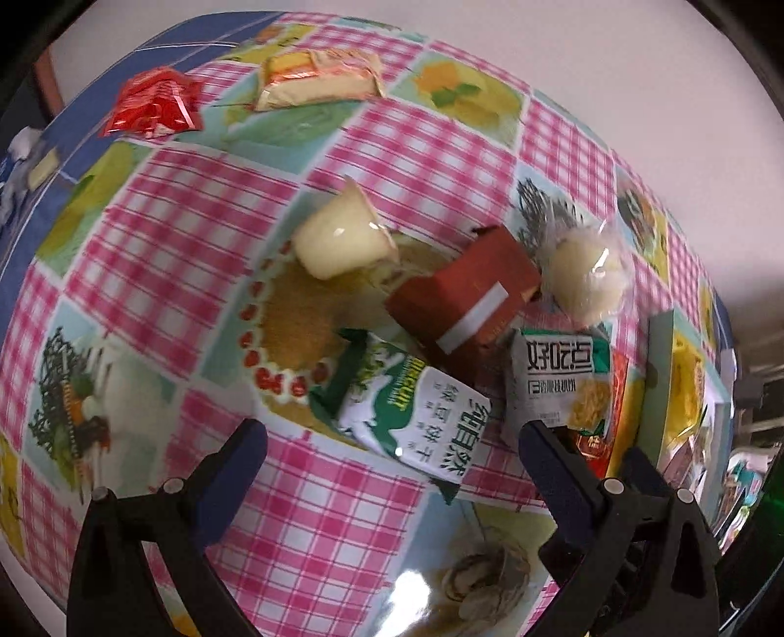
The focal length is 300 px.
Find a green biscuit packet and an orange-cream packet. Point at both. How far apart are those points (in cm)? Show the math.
Green biscuit packet: at (385, 399), depth ~ 11.3 cm
Orange-cream packet: at (284, 87), depth ~ 13.9 cm
Offset across the image ~ 20.0 cm
Depth offset = 13.9 - 11.3 = 2.6 cm
Total distance = sqrt(offset across the image**2 + depth offset**2) = sqrt(20.0**2 + 2.6**2) = 20.2 cm
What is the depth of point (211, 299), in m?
0.129
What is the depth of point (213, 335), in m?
0.126
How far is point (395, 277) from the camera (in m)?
0.155
